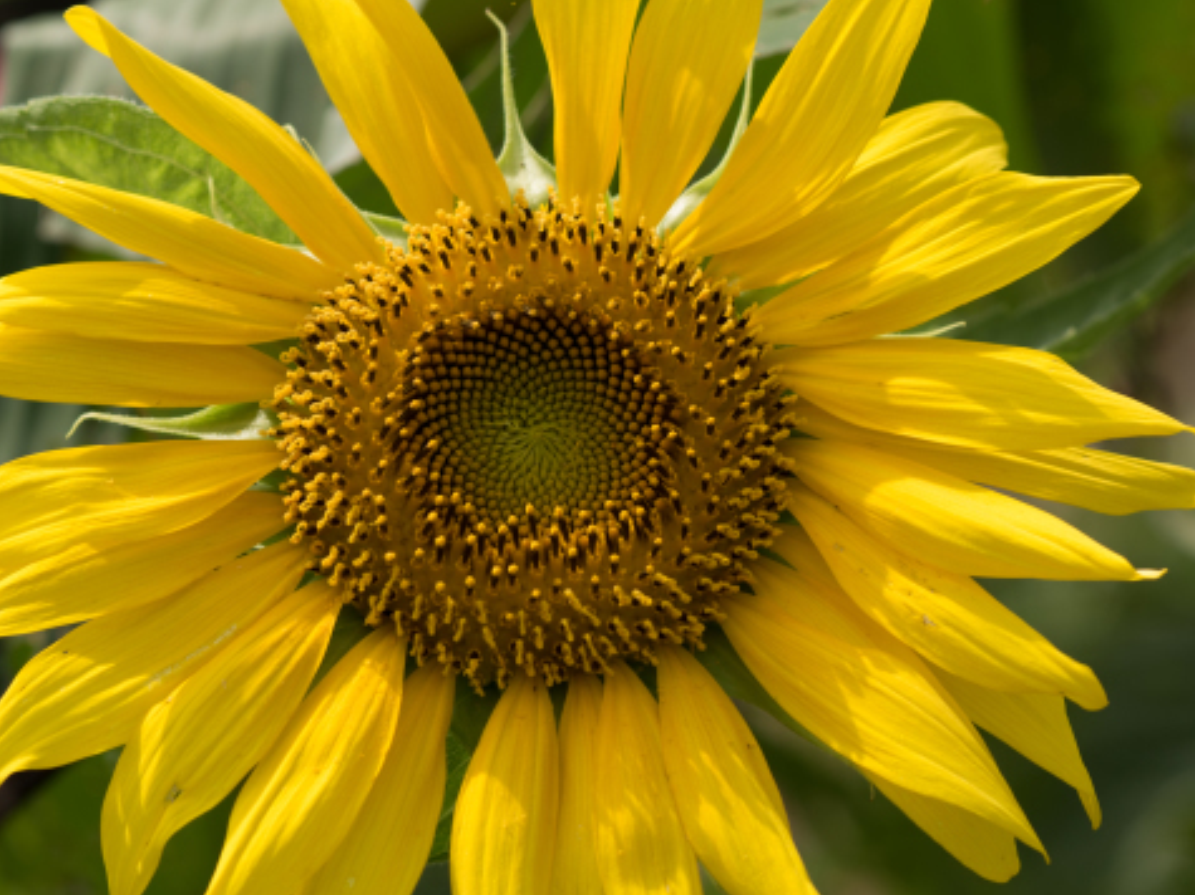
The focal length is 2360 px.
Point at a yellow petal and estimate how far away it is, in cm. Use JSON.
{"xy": [1035, 466], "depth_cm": 23.1}
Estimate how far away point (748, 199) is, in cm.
24.1
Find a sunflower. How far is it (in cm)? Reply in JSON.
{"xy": [539, 473], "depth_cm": 25.4}
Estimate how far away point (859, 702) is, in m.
0.232
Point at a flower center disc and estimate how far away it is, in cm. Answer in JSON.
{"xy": [532, 443], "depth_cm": 25.6}
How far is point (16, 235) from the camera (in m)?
0.299
